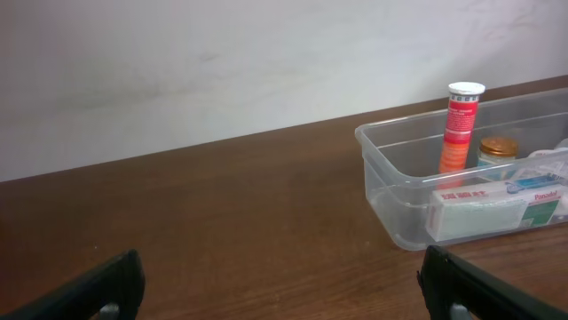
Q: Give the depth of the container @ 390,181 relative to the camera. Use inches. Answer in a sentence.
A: Relative to the camera, the container @ 390,181 sits at a depth of 10.8 in.
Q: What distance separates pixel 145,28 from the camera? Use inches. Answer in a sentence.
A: The camera's distance to pixel 145,28 comes out to 20.1 in.
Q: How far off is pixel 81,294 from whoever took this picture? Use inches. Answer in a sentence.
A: Measured from the camera, pixel 81,294 is 2.6 in away.
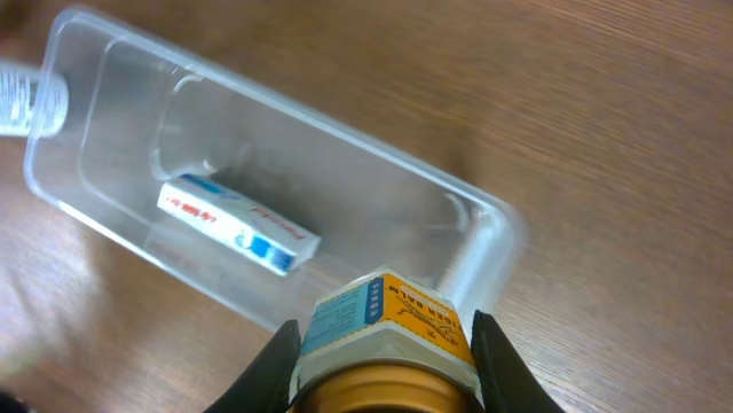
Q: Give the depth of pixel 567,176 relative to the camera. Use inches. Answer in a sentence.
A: Relative to the camera, pixel 567,176 sits at a depth of 10.9 in.
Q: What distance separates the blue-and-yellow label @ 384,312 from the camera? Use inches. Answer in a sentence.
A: The camera's distance to the blue-and-yellow label @ 384,312 comes out to 2.9 in.
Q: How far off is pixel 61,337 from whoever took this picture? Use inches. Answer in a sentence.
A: Measured from the camera, pixel 61,337 is 16.2 in away.
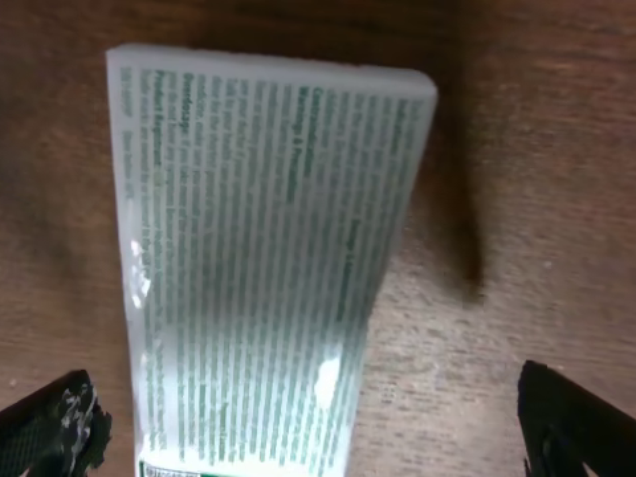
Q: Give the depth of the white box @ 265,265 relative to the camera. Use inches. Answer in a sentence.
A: Relative to the camera, the white box @ 265,265 sits at a depth of 2.9 in.
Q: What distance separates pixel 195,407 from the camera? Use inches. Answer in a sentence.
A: The camera's distance to pixel 195,407 comes out to 3.3 in.
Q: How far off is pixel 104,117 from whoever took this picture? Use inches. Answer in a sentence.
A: Measured from the camera, pixel 104,117 is 3.6 in away.
